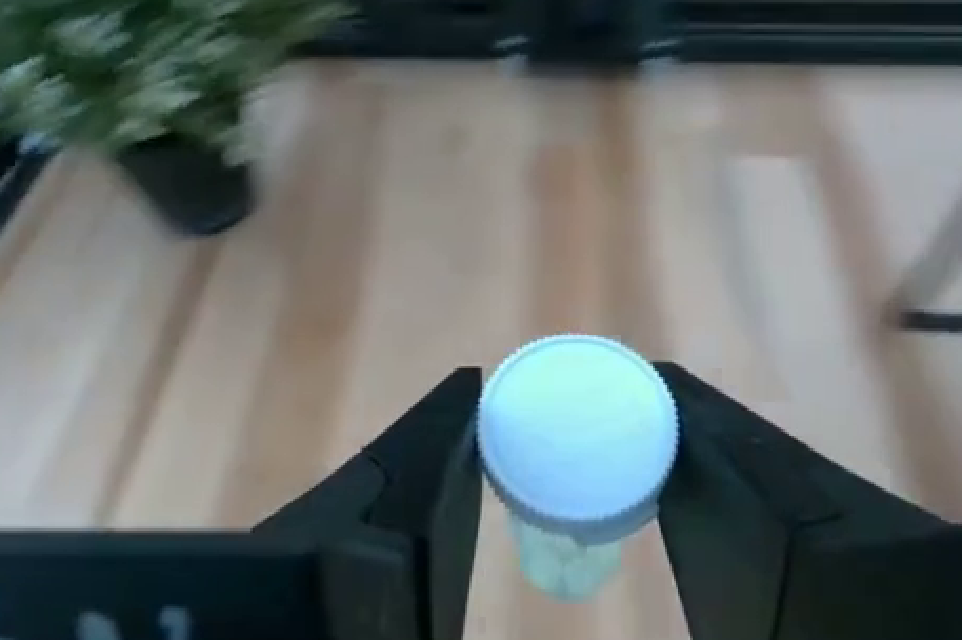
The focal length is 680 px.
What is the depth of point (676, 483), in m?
0.09
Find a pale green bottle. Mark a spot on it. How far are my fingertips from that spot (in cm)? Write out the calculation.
Where the fingertips would meet: pixel (561, 397), depth ≈ 10.9 cm
Pale green bottle: pixel (573, 449), depth ≈ 8.7 cm
Ahead = object depth - fingertip depth = 8.7 - 10.9 = -2.2 cm
Right of the fingertips ≈ 0.0 cm
Down from the fingertips ≈ 0.3 cm
Total distance = sqrt(ahead^2 + right^2 + down^2) = sqrt((-2.2)^2 + 0.0^2 + 0.3^2) = 2.2 cm
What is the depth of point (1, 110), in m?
0.30
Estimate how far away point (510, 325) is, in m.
0.36
